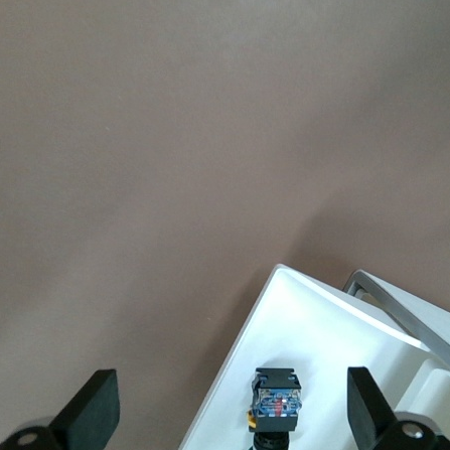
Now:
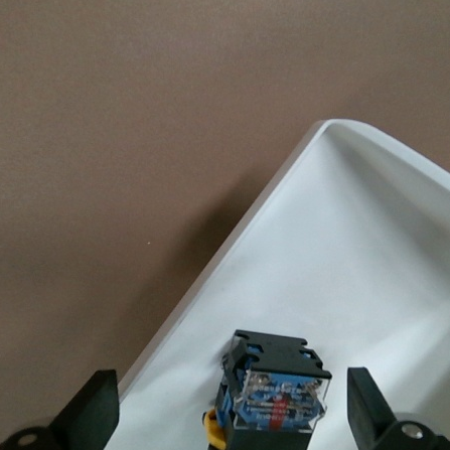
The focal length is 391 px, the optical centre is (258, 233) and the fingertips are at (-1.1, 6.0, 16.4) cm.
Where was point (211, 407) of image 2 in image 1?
[250, 409]
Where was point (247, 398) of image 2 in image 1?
[261, 401]
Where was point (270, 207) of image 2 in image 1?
[260, 309]
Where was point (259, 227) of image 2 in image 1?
[257, 319]
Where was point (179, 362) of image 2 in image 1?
[229, 388]
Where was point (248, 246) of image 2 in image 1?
[254, 329]
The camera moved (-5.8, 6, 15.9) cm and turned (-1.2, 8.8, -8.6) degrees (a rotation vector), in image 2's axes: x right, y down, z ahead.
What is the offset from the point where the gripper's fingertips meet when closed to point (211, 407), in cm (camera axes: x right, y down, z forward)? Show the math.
In image 1: (250, 409)
Lens distortion: small
With the camera's turn undone = (250, 409) rotated by (1.2, -8.8, 8.6) degrees = (164, 395)
Shift in x = 164 − 211 = -47 px
Pixels from centre = 164 − 258 = -94 px
Depth = (focal length × move right − pixels from centre × move ahead) / shift = (391 × (-5.8) − (-94) × 15.9) / (-47) = (-2267.8 − (-1494.6)) / (-47) = -773.2 / (-47) = 16.5 cm
Right of the camera = (x − centre x) × depth / focal length = (211 − 258) × 16.5 / 391 = -2.0 cm
Down from the camera = (y − centre y) × depth / focal length = (407 − 233) × 16.5 / 391 = 7.3 cm
Offset = (right, down, depth) − fingertips = (-2.0, 7.3, 16.5) − (-1.1, 6.0, 16.4) = (-0.9, 1.3, 0.1) cm
Between the fingers? maybe
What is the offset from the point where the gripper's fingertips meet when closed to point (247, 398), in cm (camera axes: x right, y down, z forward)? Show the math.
In image 1: (261, 401)
Lens distortion: small
With the camera's turn undone = (261, 401) rotated by (1.2, -8.8, 8.6) degrees = (176, 388)
Shift in x = 176 − 247 = -71 px
Pixels from centre = 176 − 258 = -82 px
Depth = (focal length × move right − pixels from centre × move ahead) / shift = (391 × (-5.8) − (-82) × 15.9) / (-71) = (-2267.8 − (-1303.8)) / (-71) = -964 / (-71) = 13.6 cm
Right of the camera = (x − centre x) × depth / focal length = (247 − 258) × 13.6 / 391 = -0.4 cm
Down from the camera = (y − centre y) × depth / focal length = (398 − 233) × 13.6 / 391 = 5.7 cm
Offset = (right, down, depth) − fingertips = (-0.4, 5.7, 13.6) − (-1.1, 6.0, 16.4) = (0.7, -0.3, -2.8) cm
Between the fingers? maybe
